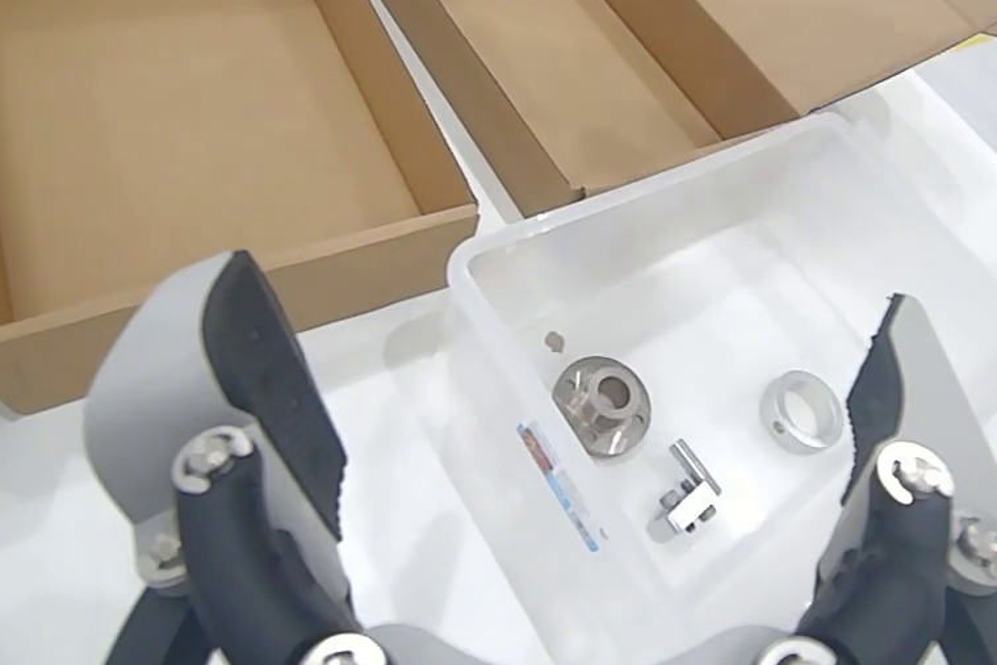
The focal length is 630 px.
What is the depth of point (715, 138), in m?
0.50
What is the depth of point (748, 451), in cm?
36.9
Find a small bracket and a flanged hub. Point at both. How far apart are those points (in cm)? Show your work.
Small bracket: at (683, 494), depth ≈ 33.7 cm
Flanged hub: at (602, 402), depth ≈ 35.1 cm
Difference in the image plane ≈ 6.3 cm
Depth difference = 35.1 - 33.7 = 1.4 cm
Distance = √(difference in the image plane² + depth difference²) = √(6.3² + 1.4²) = 6.5 cm
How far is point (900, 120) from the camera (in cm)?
60.6
